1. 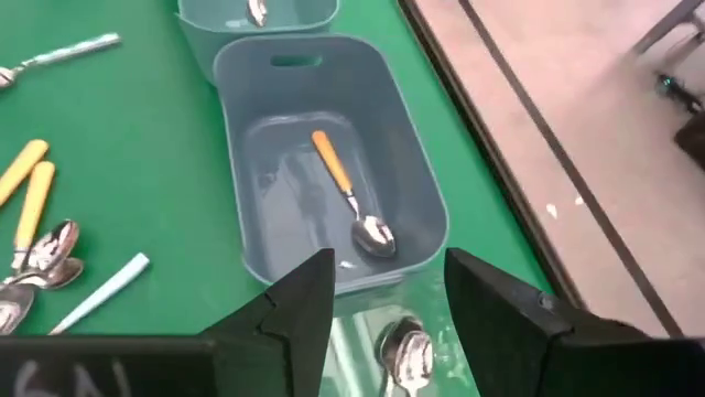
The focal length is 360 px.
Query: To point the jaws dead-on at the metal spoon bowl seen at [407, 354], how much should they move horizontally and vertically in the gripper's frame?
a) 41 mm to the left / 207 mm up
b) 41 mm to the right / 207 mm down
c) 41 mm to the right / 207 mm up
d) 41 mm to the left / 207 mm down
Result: b)
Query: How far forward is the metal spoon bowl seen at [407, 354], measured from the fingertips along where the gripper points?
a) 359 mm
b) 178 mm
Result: b)
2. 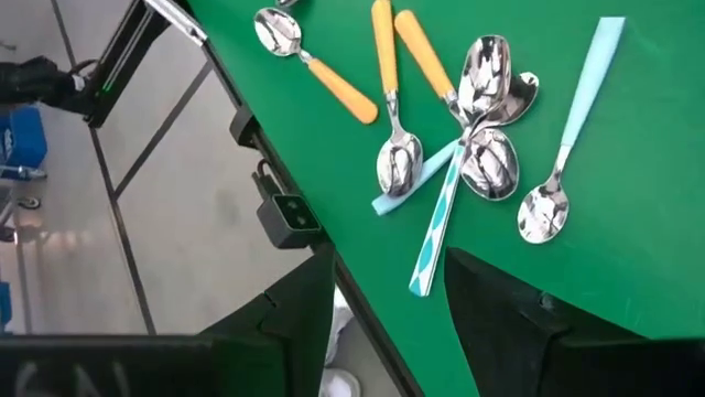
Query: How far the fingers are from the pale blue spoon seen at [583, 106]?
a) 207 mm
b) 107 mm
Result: a)
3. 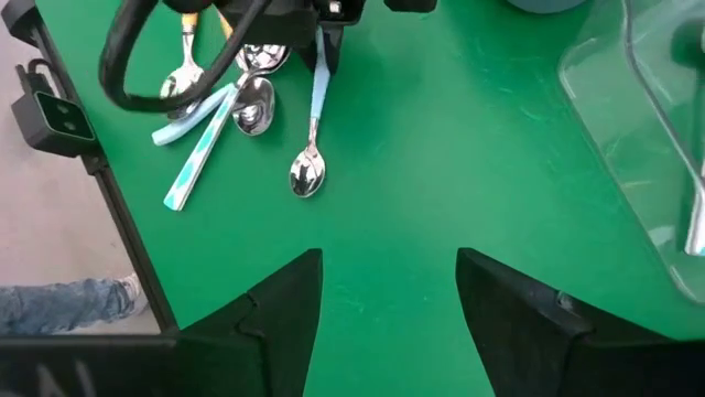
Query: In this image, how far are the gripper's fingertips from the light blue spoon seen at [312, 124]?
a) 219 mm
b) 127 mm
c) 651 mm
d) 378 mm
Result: a)
